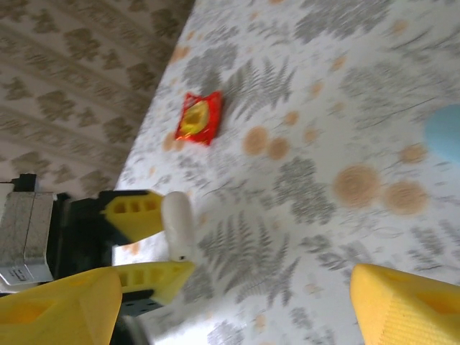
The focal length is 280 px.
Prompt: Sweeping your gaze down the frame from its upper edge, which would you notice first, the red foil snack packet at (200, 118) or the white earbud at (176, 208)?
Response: the red foil snack packet

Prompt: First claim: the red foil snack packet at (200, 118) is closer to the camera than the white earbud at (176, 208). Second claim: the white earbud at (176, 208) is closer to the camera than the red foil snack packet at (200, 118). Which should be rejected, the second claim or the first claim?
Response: the first claim

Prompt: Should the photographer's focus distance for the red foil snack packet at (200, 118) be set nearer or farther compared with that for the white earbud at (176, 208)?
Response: farther

